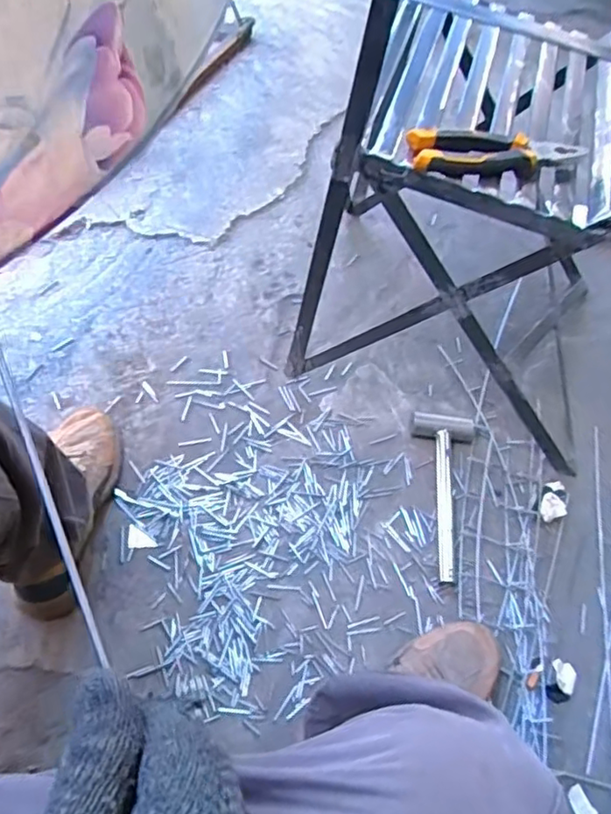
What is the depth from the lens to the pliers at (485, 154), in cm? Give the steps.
Edge pixels: (406, 145), (586, 153)
Actual size across the view: about 19.0 cm
Apparent size = sqrt((586 - 406)^2 + (153 - 145)^2) = 180 px
Focal length: about 610 px
Depth = focal length * actual size / apparent size = 610 * 19.0 / 180 = 64.4 cm
